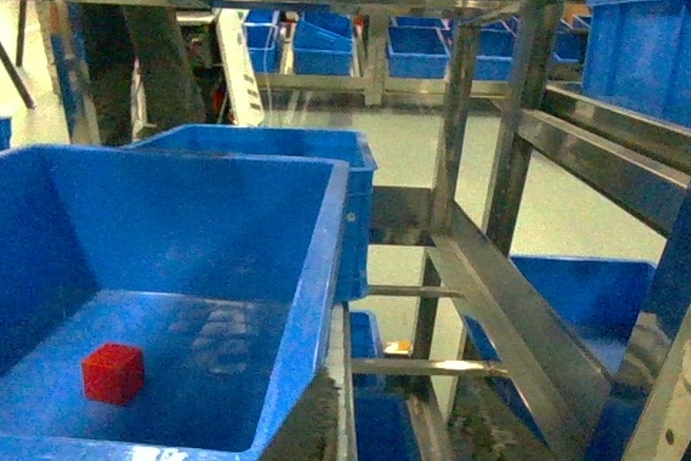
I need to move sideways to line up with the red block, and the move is 19.8 centimeters left.
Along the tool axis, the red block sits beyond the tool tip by 27.6 centimeters.
